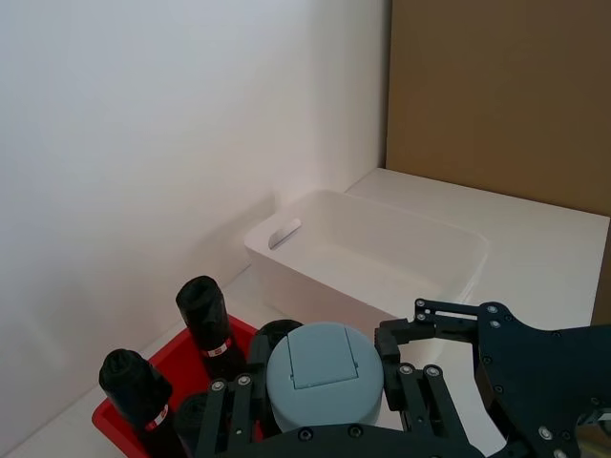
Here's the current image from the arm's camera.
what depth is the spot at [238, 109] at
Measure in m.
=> 0.554
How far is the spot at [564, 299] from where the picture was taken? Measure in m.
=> 0.552
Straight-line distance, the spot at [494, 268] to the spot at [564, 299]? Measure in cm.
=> 10.5
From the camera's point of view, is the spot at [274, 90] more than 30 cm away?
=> Yes.
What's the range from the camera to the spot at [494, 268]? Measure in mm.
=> 618
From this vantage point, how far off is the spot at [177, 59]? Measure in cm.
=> 45.6
